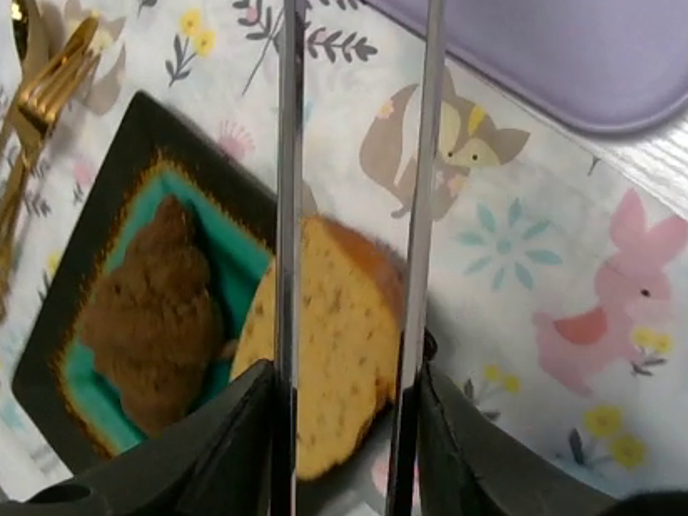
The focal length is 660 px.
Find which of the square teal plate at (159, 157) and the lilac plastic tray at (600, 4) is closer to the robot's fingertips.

The lilac plastic tray.

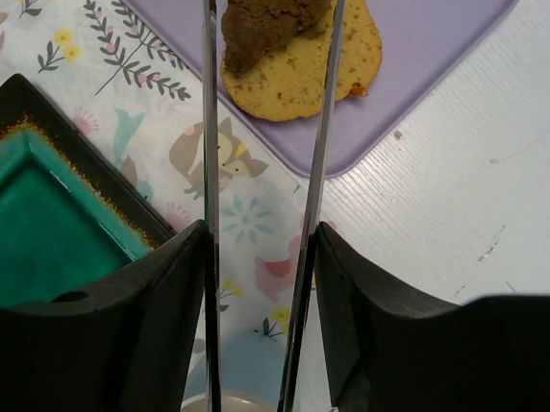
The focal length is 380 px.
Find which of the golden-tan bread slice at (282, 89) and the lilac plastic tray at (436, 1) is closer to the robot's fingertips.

The golden-tan bread slice.

